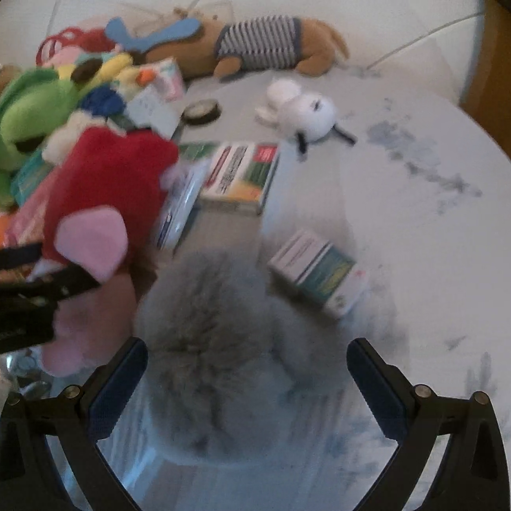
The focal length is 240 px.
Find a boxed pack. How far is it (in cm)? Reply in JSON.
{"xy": [317, 269], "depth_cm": 14.7}
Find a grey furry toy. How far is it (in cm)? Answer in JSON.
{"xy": [213, 354], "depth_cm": 10.7}
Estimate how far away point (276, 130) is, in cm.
26.8
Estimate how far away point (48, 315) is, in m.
0.078
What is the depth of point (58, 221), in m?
0.118
